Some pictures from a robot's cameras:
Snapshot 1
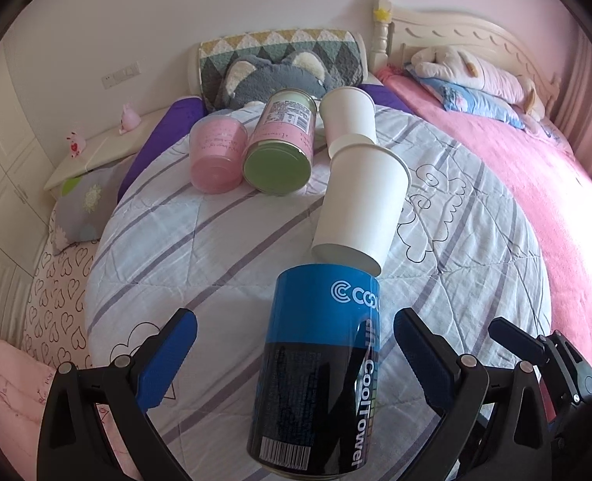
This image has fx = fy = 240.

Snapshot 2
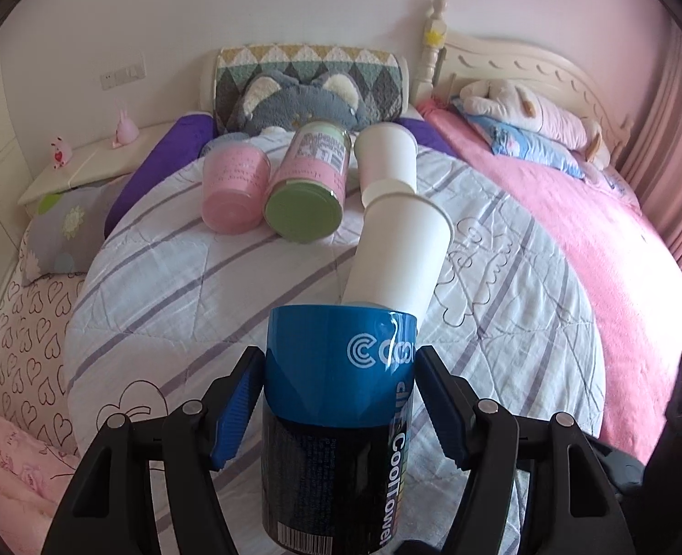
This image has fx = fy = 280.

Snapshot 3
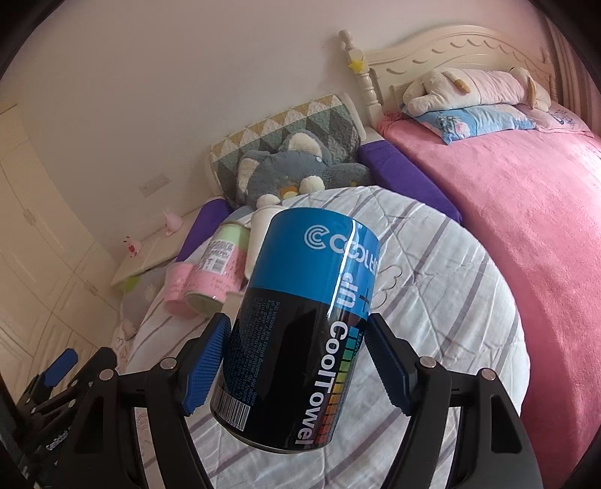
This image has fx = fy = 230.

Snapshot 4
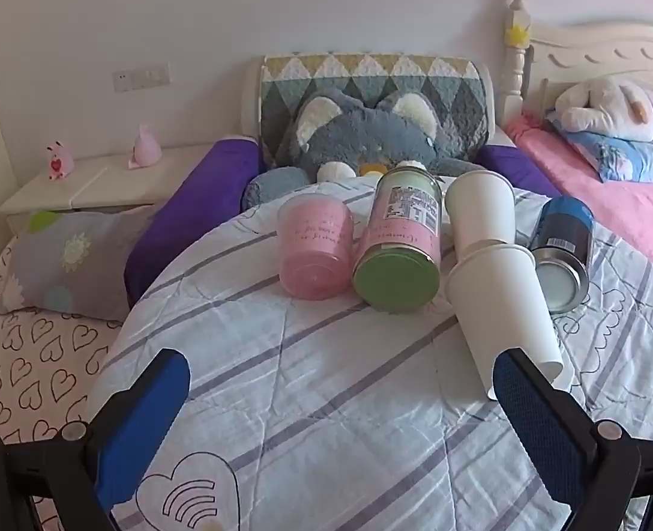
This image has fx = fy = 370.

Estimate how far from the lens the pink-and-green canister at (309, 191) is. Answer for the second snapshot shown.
Approx. 205 millimetres
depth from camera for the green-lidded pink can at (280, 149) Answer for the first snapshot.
Approx. 194 millimetres
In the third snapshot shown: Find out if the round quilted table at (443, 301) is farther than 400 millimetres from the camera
No
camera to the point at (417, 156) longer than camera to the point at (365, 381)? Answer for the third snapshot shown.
Yes
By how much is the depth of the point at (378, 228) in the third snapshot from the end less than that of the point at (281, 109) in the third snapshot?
773 millimetres
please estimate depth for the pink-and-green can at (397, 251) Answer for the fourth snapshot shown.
Approx. 253 millimetres
